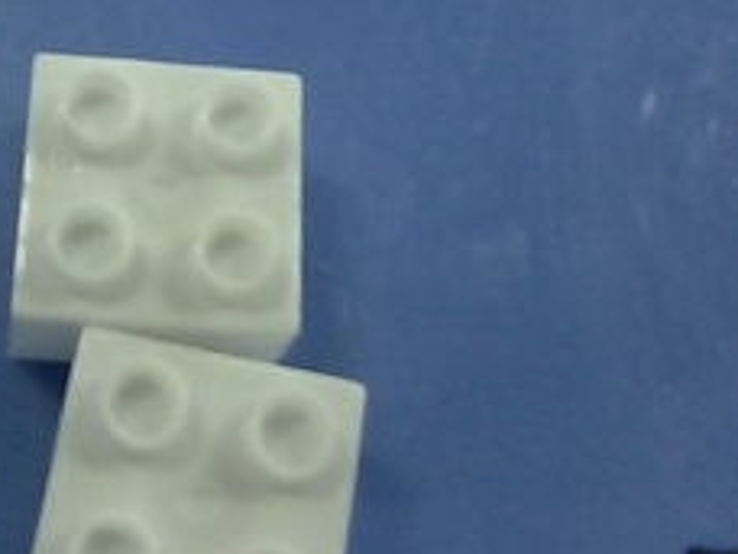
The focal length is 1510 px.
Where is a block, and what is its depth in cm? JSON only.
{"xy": [202, 487], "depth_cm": 16.0}
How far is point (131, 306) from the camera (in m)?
0.168
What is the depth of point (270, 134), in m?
0.175
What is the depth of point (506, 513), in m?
0.182
